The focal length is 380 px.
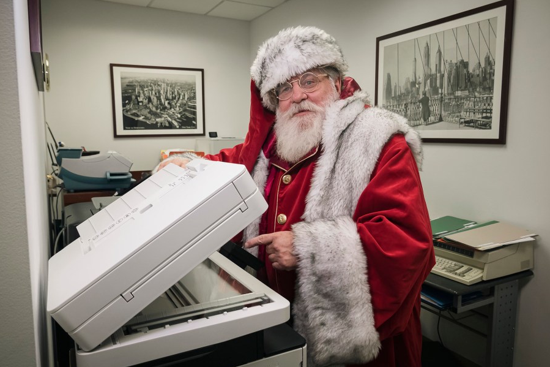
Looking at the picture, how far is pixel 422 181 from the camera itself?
7.75 ft

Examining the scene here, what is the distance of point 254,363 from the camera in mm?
679

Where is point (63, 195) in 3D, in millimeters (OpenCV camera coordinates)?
(-1267, 69, 2235)

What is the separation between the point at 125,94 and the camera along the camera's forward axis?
11.6 ft

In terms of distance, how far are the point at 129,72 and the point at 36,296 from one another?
131 inches

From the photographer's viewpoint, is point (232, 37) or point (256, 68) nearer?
point (256, 68)

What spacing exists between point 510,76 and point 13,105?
208 cm

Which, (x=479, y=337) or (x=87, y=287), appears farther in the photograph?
(x=479, y=337)

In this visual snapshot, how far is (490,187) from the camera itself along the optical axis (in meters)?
2.00

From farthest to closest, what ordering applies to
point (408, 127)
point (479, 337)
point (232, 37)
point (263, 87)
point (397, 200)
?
point (232, 37), point (479, 337), point (263, 87), point (408, 127), point (397, 200)

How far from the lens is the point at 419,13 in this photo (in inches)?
90.7

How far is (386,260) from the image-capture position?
0.90m

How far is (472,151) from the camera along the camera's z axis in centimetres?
207

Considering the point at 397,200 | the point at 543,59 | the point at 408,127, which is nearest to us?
the point at 397,200

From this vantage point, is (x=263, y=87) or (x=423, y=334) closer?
(x=263, y=87)

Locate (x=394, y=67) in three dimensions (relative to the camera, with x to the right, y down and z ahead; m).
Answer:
(0.78, -0.76, 2.48)

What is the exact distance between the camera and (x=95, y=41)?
3.38 meters

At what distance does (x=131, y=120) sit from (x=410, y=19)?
8.46ft

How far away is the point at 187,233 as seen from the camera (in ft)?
1.87

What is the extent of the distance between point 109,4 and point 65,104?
1.00 m

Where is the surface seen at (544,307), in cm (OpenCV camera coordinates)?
(128, 59, 183)

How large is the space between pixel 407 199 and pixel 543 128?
1.27 meters

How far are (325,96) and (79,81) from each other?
9.46 ft
